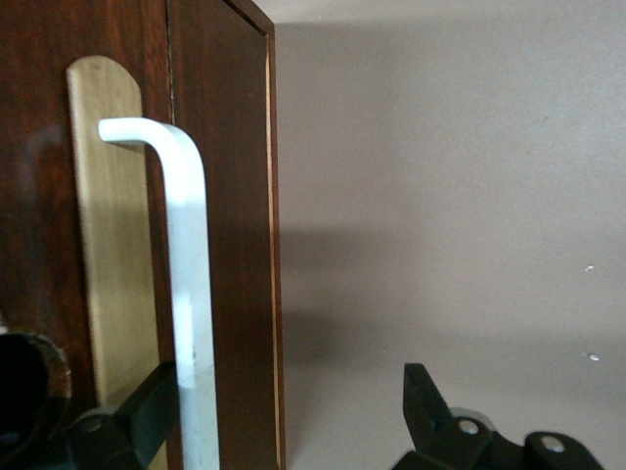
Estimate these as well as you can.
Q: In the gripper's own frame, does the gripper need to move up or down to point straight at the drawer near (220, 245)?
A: up
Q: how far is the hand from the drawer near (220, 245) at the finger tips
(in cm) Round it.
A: approx 9 centimeters
